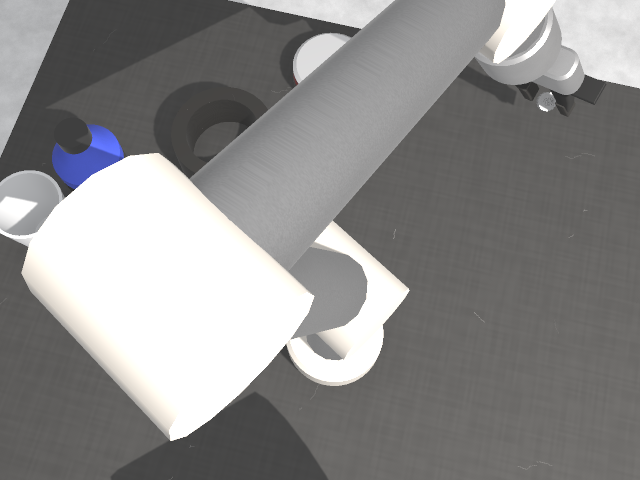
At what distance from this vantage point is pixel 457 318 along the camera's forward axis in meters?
0.726

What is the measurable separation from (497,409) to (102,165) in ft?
1.450

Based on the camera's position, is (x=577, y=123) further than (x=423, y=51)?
Yes

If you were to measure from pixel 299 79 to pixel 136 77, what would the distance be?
0.192 meters

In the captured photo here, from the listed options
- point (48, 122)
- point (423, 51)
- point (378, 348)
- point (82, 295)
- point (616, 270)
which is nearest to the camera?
point (82, 295)

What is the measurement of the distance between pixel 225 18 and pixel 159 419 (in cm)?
68.8

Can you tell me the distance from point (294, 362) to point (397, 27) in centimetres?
40.0

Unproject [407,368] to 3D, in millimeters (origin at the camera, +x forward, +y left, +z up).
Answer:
(709, -87, -127)

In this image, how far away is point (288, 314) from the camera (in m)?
0.254

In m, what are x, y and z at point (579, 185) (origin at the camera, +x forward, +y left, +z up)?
(0.774, -0.281, 0.059)

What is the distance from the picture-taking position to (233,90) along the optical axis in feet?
2.483

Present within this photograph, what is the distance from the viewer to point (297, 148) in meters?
0.291

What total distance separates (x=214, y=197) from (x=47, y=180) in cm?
47.9

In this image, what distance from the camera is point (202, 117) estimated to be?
2.523 feet

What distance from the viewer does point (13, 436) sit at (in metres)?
0.686

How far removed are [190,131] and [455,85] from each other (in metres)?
0.303

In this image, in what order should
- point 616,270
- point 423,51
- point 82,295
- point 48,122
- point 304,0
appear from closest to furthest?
point 82,295 → point 423,51 → point 616,270 → point 48,122 → point 304,0

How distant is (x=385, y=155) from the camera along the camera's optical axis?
0.337 metres

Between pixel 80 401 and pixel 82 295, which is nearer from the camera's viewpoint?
pixel 82 295

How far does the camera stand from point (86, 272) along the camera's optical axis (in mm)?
238

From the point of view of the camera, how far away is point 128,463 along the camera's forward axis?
678 mm

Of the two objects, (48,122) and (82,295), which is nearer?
(82,295)

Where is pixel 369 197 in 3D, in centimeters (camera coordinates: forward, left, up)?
(76.9, -5.3, 4.6)
